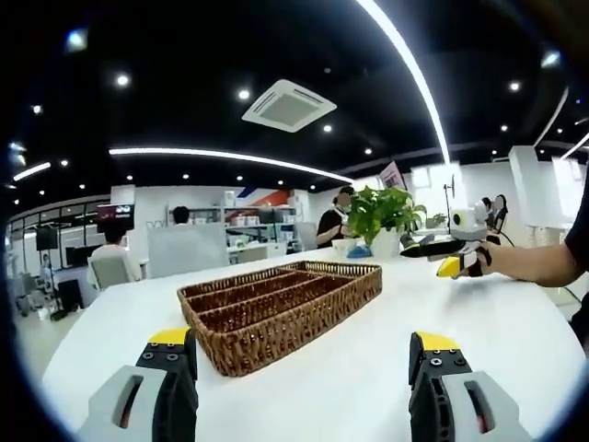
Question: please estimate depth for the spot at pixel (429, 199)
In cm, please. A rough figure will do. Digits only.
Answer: 376

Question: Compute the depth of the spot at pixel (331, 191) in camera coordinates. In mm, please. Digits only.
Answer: 5368

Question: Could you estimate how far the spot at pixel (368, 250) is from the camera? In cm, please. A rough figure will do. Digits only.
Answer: 83

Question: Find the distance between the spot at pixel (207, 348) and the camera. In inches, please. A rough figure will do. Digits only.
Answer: 7

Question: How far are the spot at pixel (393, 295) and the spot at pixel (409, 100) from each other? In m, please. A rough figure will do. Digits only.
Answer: 2.72

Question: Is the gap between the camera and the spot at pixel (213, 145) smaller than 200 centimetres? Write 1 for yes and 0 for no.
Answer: 0

